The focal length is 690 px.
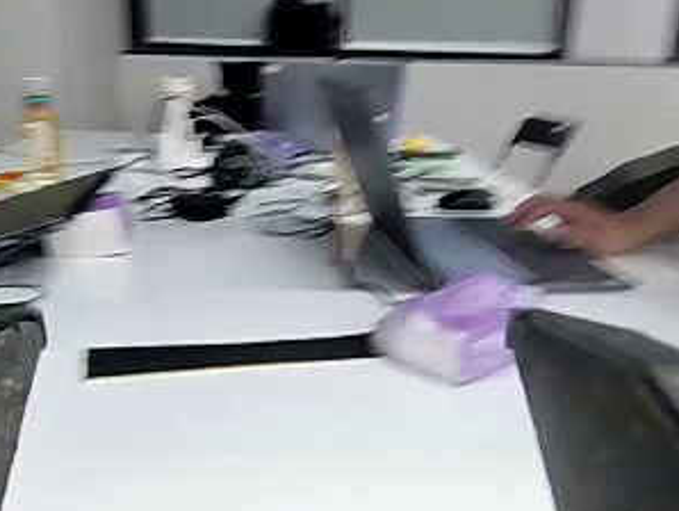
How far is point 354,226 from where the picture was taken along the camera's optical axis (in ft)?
3.357

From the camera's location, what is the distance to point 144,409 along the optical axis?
503 millimetres

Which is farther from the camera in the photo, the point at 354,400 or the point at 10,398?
the point at 354,400

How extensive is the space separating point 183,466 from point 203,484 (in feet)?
0.083

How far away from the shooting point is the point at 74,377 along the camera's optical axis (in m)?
0.550

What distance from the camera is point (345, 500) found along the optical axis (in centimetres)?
41.2

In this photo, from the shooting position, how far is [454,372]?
1.853ft

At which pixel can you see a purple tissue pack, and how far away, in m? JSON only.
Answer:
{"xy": [452, 325], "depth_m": 0.571}

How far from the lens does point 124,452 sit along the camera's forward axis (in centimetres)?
44.8

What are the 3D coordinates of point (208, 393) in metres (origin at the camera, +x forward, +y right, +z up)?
(0.531, -0.103, -0.108)

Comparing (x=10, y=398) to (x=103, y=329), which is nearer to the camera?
(x=10, y=398)

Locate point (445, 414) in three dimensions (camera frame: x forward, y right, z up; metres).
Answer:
(0.520, 0.079, -0.120)

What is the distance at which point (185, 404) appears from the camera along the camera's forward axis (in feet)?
1.685

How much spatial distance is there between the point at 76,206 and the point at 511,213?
23.96 inches

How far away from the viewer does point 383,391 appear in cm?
54.9

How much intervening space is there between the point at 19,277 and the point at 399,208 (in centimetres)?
43.9

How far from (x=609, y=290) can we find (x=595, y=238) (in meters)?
0.142

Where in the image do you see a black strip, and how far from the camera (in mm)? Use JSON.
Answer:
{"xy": [231, 357], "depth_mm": 595}

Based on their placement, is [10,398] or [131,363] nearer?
[10,398]
